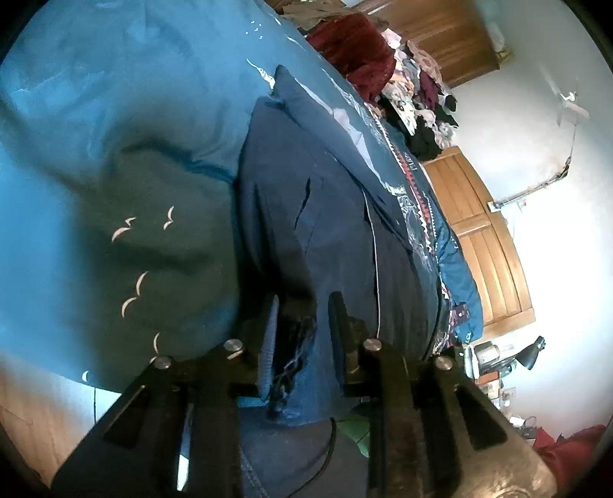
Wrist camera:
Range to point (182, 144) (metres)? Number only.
0.132
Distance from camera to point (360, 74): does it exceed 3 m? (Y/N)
N
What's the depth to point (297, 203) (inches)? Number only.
8.6
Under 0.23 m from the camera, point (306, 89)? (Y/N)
N
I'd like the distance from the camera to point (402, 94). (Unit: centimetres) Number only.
148.6
